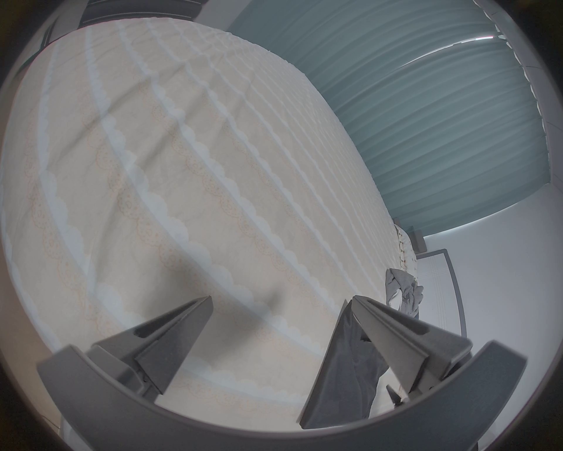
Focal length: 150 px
Question: I'd like to know the distance between the point at (245, 167) and the point at (196, 256). Answer in centimeters.
Answer: 12.7 cm

Question: how far away is the point at (196, 256) from the camera in this shot
Answer in centimeters.
Answer: 12.1 cm

Question: Camera distance of the point at (164, 242)? Answer in centimeters.
Answer: 10.5 cm

Question: Which has the lower depth value, the point at (211, 322) or the point at (349, 298)?
Answer: the point at (211, 322)

Question: Distance of the point at (245, 167) from camera < 31 cm? Return a boolean.
Answer: true

Question: Is the point at (374, 312) more than 3.1 cm from where the picture was taken? Return a boolean.
Answer: true

Question: How far is the point at (369, 270) from where the picture was taken? Answer in centimeters.
Answer: 39.5 cm

Question: I'd like to know the distance between the point at (164, 242) and the point at (369, 270). Answer in centimeters.
Answer: 47.0 cm

